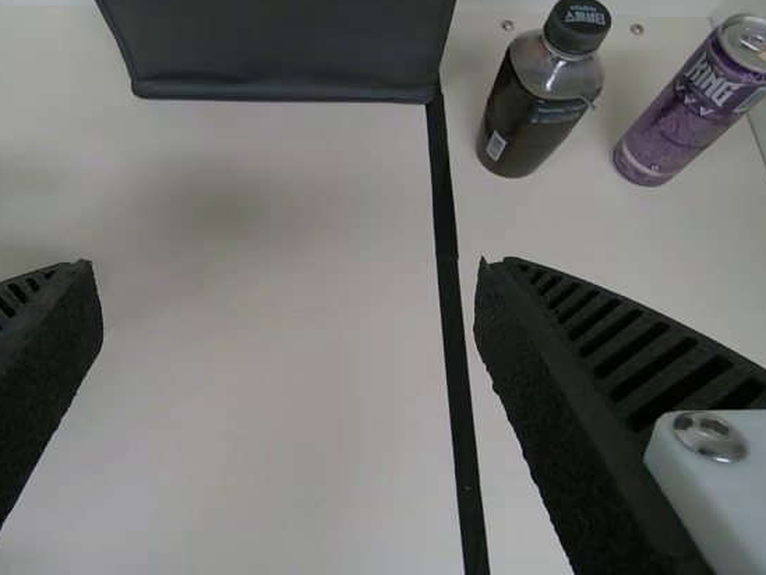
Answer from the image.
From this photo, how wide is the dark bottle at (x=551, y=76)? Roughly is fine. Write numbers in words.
Seven centimetres.
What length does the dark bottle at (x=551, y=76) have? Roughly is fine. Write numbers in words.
Sixteen centimetres.
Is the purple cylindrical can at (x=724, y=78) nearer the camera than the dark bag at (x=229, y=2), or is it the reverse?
The purple cylindrical can.
